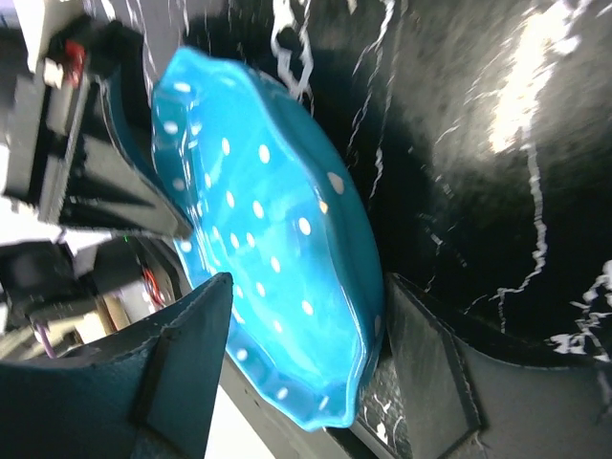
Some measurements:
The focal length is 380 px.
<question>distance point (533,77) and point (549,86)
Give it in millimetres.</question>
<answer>About 4 mm</answer>
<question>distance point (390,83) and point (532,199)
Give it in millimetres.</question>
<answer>About 56 mm</answer>
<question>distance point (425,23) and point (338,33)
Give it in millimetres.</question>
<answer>About 34 mm</answer>
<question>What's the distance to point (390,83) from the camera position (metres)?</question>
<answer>About 0.120 m</answer>
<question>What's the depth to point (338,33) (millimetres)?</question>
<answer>About 129 mm</answer>
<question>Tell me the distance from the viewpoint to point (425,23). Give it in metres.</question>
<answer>About 0.105 m</answer>
